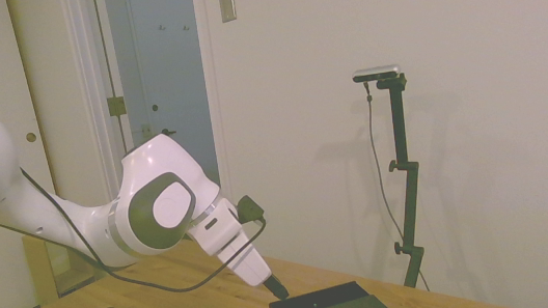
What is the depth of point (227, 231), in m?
0.565
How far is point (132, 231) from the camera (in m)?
0.502
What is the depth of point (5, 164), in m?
0.416
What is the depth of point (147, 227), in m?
0.502
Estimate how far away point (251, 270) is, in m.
0.573
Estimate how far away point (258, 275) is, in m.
0.577
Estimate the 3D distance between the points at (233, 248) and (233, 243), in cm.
0.8
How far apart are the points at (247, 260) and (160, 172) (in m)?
0.171
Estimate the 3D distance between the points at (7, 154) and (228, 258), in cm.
29.7
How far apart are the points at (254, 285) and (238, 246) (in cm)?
6.4
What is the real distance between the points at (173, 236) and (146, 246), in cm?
3.6
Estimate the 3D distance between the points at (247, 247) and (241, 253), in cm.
1.2
